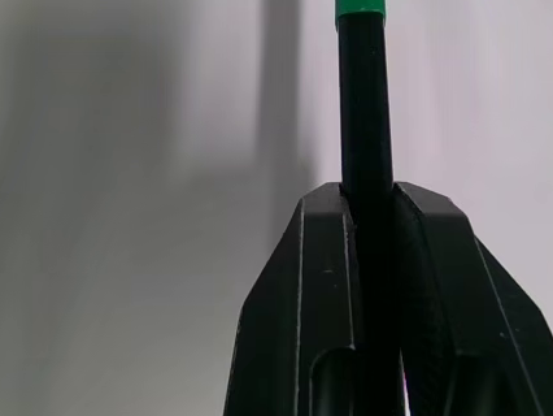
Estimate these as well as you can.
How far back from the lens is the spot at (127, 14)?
About 0.144 meters.
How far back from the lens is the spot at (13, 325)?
About 0.119 meters.
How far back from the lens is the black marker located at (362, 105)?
About 0.094 meters.
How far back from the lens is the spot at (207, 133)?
About 0.142 meters.
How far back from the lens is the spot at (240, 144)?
About 0.143 meters.
